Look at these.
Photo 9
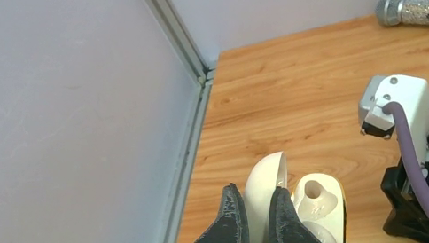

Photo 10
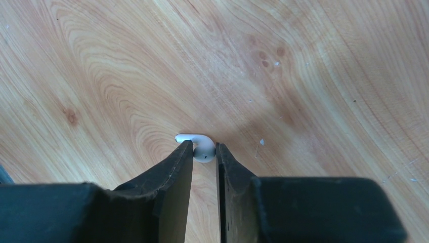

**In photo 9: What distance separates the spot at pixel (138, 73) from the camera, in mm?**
621

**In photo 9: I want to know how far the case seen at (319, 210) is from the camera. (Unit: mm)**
152

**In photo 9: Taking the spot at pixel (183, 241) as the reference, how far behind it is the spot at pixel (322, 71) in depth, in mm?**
105

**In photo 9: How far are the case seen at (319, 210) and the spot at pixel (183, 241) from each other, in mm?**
385

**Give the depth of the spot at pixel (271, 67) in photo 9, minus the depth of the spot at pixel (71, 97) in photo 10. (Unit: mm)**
493

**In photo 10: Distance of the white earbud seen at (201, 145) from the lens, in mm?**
154

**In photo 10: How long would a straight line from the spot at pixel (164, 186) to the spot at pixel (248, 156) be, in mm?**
87

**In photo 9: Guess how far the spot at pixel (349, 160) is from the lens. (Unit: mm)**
471

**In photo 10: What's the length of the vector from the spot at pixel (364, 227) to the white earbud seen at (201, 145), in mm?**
127

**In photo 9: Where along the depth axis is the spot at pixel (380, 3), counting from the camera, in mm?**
602

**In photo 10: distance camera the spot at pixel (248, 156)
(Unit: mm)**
151

